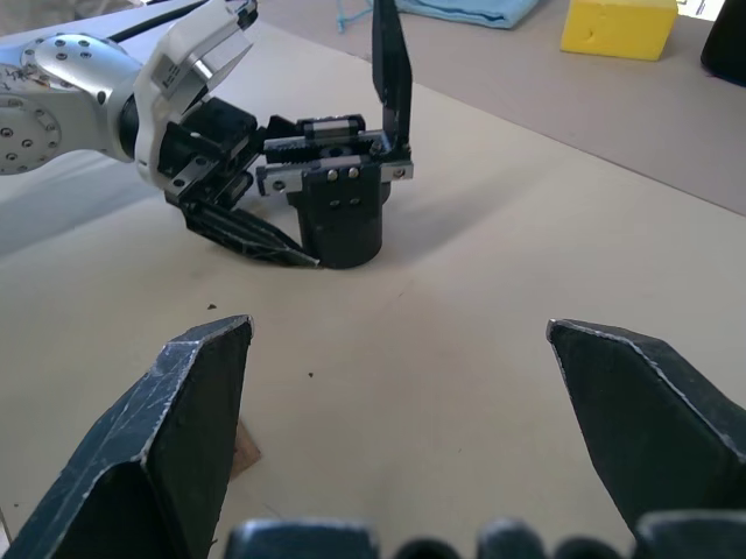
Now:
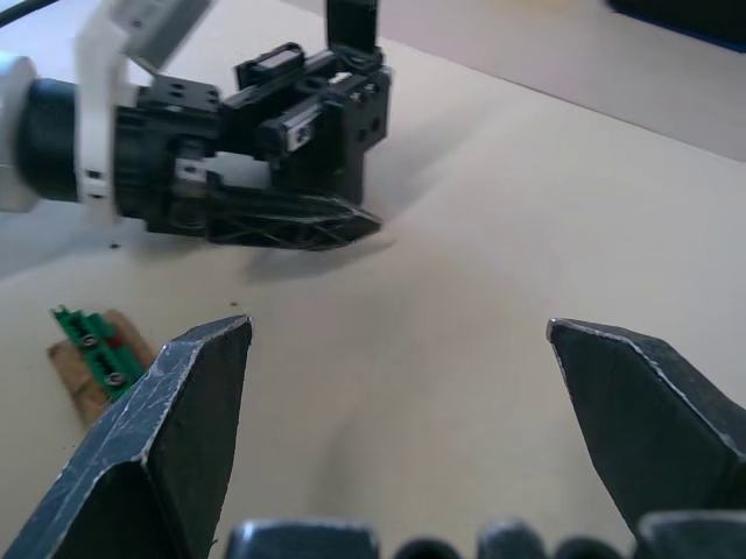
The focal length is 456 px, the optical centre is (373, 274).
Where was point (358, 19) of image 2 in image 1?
moved
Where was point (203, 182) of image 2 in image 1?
moved
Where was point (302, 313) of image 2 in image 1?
[370, 389]
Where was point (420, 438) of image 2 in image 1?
[469, 530]
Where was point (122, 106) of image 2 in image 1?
moved
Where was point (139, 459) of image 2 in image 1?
on the gripper
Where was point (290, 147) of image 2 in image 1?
moved
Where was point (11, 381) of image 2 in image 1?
hidden
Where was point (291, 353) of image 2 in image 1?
[357, 428]
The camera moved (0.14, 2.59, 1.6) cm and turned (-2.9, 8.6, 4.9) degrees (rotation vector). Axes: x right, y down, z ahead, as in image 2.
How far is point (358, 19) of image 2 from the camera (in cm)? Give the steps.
In image 1: it moved, so can't triangulate
Depth ≈ 19.9 cm
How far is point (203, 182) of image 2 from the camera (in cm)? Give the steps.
In image 1: it moved, so can't triangulate
Depth ≈ 17.1 cm
